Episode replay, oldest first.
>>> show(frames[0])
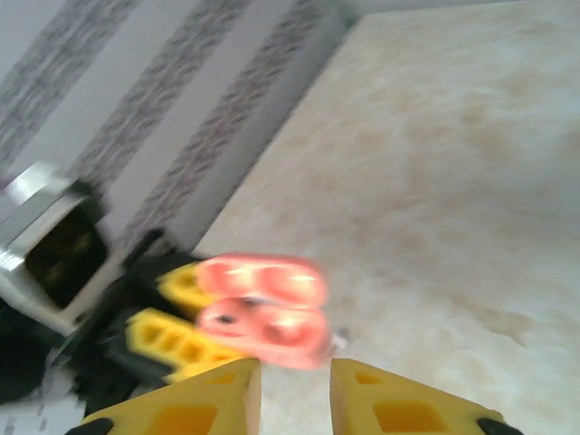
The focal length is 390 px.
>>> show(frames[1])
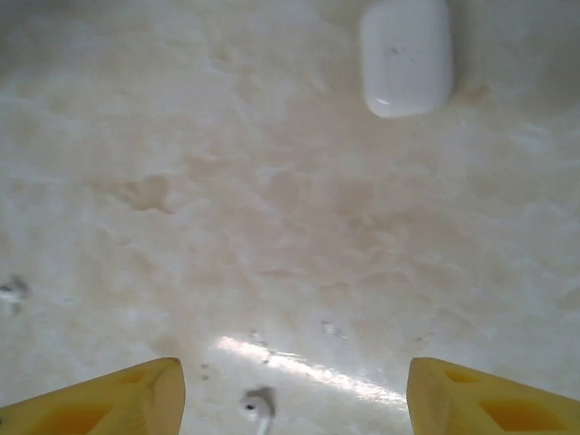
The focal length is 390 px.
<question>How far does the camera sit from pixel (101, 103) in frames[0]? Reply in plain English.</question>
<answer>24.9 in.</answer>
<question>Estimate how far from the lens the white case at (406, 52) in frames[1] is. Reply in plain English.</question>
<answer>The camera is 7.5 in from the white case at (406, 52) in frames[1].</answer>
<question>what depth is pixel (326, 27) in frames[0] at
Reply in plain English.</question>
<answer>32.8 in.</answer>
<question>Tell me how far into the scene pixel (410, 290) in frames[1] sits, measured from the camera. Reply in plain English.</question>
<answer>Maybe 8.6 in.</answer>
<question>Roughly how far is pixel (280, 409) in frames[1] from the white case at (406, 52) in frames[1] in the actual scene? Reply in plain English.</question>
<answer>8.9 in or so.</answer>
